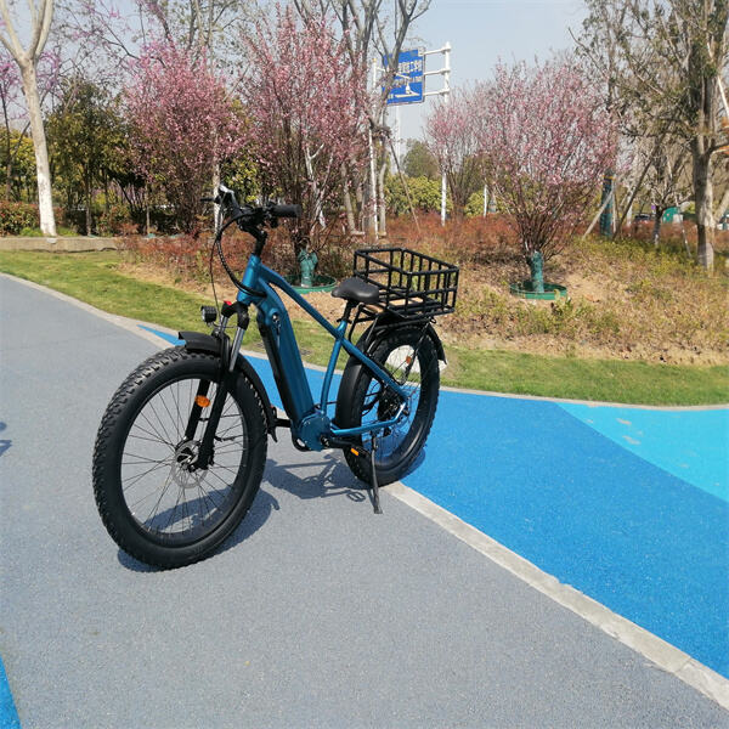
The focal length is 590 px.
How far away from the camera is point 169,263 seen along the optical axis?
10461mm

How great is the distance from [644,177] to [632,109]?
9.86ft

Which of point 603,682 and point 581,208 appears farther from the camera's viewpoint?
point 581,208

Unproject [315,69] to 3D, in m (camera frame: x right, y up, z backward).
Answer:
(-0.70, 4.16, -8.38)

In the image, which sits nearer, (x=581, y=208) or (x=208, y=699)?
(x=208, y=699)

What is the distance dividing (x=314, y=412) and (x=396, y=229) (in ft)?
46.4

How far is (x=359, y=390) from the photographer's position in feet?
10.4

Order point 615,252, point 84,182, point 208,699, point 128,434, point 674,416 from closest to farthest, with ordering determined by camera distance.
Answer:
1. point 208,699
2. point 128,434
3. point 674,416
4. point 615,252
5. point 84,182

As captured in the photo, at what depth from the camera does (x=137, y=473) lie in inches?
122

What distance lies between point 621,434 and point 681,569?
1910 millimetres

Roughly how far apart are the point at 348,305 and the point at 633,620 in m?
1.94

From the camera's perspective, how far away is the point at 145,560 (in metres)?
2.49

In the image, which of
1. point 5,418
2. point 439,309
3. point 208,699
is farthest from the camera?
point 5,418

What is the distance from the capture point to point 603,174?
936 cm

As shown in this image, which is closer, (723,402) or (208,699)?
(208,699)

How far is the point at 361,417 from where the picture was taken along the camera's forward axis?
10.7 feet

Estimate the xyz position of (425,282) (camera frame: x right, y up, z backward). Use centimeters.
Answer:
(34, 46, -330)

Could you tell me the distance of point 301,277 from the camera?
360 inches

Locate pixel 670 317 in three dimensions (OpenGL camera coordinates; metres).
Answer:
(4.32, 0.66, -8.38)

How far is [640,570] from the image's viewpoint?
9.28 ft

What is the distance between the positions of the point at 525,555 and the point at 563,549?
220 millimetres

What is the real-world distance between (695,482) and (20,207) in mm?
16613

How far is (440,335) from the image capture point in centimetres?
729
